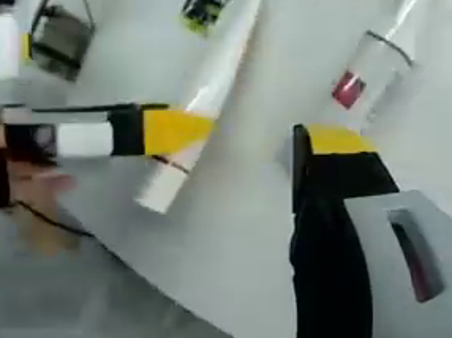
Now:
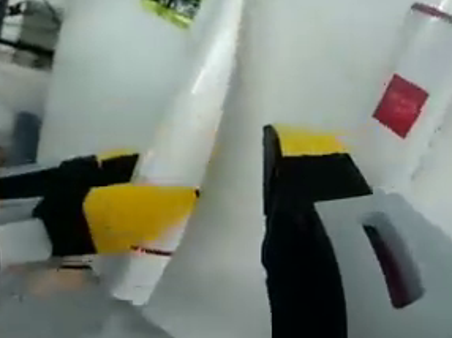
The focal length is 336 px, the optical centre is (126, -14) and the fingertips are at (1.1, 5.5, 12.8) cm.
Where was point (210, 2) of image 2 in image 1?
[226, 16]
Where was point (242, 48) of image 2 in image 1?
[251, 57]
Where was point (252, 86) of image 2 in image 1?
[251, 86]
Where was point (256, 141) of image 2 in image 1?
[249, 126]
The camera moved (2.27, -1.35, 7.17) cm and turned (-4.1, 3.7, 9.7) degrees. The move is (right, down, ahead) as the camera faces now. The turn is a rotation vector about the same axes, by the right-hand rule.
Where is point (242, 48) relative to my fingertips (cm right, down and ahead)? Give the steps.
Match in image 1: (251, 57)
Lens distortion: large, but it has little effect on this depth
Corrected for the turn = (251, 57) rotated by (4.1, -3.7, -9.7) degrees = (234, 12)
Parallax in y = 12 - 48 = -36 px
Pixels from centre = 12 - (-14) = 26 px
Depth = (focal length * move down - pixels from centre * move ahead) / parallax = (336 * (-1.35) - 26 * 7.17) / (-36) = (-453.6 - 186.42) / (-36) = -640.02 / (-36) = 17.8 cm
Right of the camera ~ 6.5 cm
Down from the camera ~ 3.4 cm
From the fingertips = (right, down, depth) - fingertips = (6.5, 3.4, 17.8) - (1.1, 5.5, 12.8) = (5.4, -2.1, 5.0) cm
Would closing now pinch that exact spot? no
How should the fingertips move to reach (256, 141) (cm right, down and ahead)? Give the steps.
Match in image 1: (249, 126)
Lens distortion: too large to triangulate
Depth ~ 14.7 cm
Right of the camera ~ 6.5 cm
Down from the camera ~ 7.8 cm
From the fingertips = (right, down, depth) - fingertips = (6.5, 7.8, 14.7) - (1.1, 5.5, 12.8) = (5.4, 2.3, 1.9) cm
Would closing now pinch that exact spot? no
